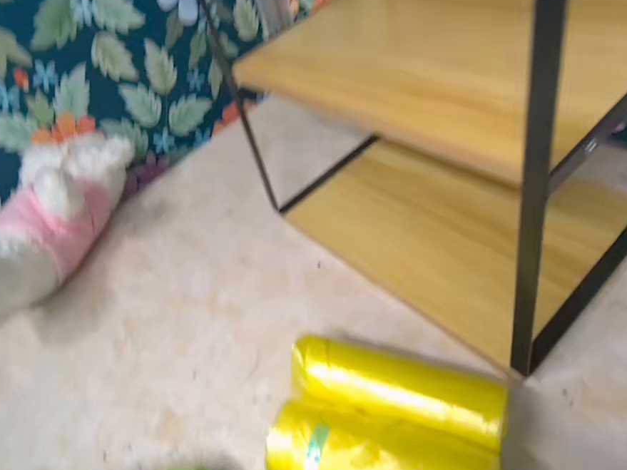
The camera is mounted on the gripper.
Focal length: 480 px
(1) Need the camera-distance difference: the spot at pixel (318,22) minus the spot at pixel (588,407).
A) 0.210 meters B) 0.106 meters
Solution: B
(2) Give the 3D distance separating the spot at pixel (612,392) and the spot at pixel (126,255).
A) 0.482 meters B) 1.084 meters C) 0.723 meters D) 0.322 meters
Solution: A
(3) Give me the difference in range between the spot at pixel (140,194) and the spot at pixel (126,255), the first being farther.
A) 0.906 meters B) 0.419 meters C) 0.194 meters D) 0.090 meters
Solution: D
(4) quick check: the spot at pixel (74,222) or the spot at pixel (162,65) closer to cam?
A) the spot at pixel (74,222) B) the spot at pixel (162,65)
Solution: A
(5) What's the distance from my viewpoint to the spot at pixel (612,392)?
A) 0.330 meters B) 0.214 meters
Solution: A
